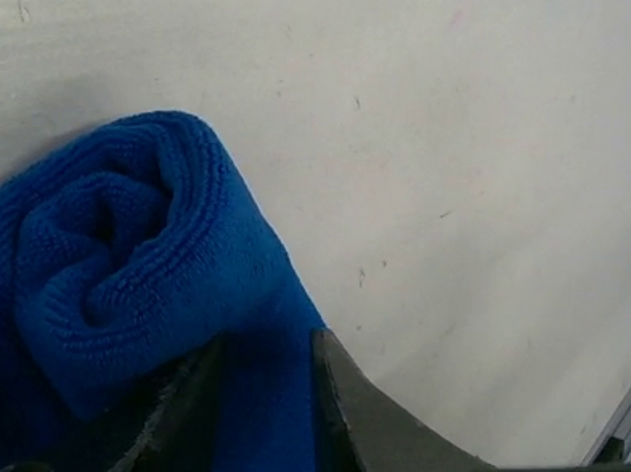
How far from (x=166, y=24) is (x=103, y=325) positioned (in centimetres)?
8.2

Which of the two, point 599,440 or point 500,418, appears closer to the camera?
point 500,418

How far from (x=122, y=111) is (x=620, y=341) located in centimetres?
50.6

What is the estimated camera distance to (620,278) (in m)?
0.508

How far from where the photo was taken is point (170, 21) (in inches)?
6.29

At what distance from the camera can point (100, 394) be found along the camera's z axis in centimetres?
12.4

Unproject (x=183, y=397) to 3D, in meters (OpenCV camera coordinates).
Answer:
(-0.021, 0.026, 0.101)

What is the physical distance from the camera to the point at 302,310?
0.156 meters

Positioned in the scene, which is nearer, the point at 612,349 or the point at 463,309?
the point at 463,309

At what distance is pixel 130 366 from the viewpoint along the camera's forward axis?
120mm

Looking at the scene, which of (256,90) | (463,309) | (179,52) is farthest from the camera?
(463,309)

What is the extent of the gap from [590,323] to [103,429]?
17.60 inches

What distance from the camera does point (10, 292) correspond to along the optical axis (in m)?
0.127

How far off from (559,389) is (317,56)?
0.333 meters

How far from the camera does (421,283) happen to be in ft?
0.901

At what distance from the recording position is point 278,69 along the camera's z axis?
191 millimetres

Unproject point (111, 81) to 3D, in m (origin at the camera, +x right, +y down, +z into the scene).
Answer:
(-0.050, -0.038, 0.150)

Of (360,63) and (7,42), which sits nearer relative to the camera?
(7,42)

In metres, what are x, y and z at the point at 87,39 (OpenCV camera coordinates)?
(-0.053, -0.046, 0.144)

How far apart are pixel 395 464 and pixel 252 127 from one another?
0.131m

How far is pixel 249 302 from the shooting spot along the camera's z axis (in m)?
0.138

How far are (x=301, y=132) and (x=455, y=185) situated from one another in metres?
0.106

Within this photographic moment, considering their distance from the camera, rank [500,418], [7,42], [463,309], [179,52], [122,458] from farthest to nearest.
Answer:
1. [500,418]
2. [463,309]
3. [179,52]
4. [7,42]
5. [122,458]
